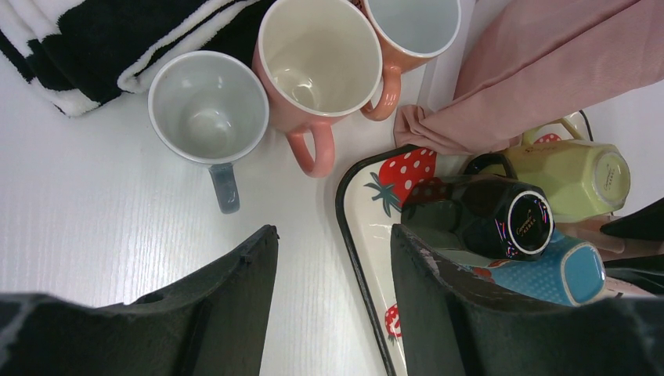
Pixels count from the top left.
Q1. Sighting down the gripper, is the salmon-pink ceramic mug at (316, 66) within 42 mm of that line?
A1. Yes

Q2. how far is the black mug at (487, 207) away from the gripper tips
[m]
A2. 0.149

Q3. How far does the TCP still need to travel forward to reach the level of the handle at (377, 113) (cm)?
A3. 12.8

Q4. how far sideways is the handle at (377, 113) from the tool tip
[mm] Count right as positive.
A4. +33

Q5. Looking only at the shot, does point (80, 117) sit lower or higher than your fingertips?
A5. Higher

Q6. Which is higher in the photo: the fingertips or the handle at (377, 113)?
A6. The handle at (377, 113)

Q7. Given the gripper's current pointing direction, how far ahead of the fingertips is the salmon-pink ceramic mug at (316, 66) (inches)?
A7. 7.1

